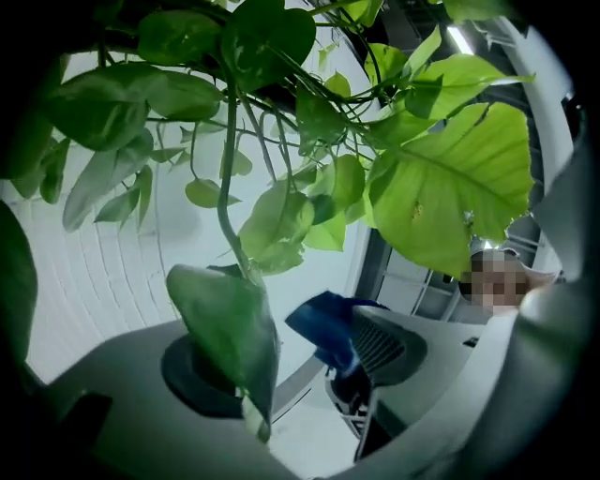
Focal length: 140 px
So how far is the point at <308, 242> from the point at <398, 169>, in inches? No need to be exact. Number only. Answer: 7
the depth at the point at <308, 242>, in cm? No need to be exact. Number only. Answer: 24
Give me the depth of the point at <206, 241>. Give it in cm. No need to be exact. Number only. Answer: 44
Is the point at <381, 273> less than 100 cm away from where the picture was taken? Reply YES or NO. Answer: NO
